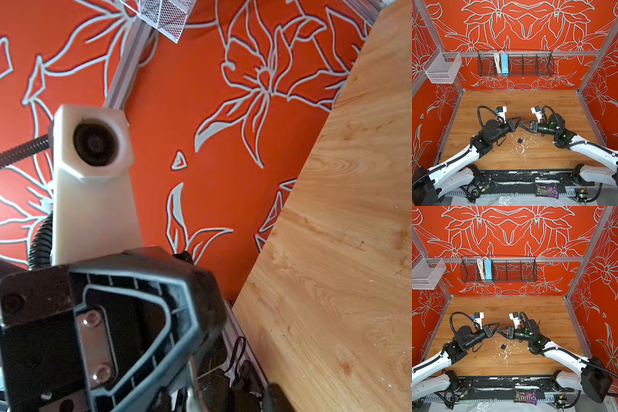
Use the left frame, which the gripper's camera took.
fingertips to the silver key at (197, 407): 0.8 centimeters
